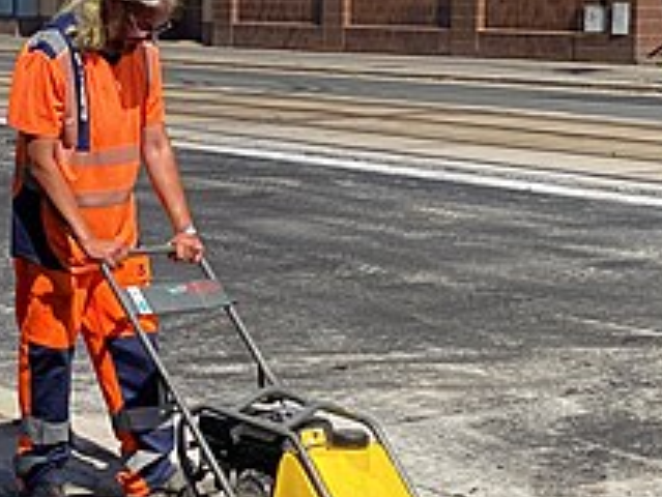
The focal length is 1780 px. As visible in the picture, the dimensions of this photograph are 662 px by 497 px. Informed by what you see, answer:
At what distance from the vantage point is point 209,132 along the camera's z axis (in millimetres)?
18365

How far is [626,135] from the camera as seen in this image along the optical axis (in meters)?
18.2

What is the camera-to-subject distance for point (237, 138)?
58.0 ft

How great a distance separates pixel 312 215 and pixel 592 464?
618cm

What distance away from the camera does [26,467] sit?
5489 millimetres

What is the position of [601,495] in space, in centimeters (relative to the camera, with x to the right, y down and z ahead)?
(86, 79, 601)

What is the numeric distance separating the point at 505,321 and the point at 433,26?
27.4 m

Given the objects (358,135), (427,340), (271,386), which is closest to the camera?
(271,386)

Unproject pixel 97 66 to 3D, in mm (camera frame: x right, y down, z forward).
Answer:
(-688, -538, 5244)

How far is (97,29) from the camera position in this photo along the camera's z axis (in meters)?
5.19

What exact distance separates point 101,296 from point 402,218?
7156 millimetres

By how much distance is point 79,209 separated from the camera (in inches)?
203

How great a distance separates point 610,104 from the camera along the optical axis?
23.4 m

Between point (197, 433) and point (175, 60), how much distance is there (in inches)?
1188

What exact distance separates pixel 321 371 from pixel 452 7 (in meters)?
28.1

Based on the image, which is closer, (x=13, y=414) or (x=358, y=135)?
(x=13, y=414)

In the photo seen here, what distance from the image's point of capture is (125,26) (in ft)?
17.0

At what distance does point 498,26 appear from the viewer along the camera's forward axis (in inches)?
1358

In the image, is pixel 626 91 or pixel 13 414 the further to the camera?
pixel 626 91

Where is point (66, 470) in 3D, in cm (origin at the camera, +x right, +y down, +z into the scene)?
(-87, 73, 586)

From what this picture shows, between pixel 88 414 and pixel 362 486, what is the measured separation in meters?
2.26

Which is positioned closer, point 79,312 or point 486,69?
point 79,312

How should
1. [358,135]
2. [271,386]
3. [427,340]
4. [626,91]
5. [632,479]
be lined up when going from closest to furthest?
[271,386] → [632,479] → [427,340] → [358,135] → [626,91]
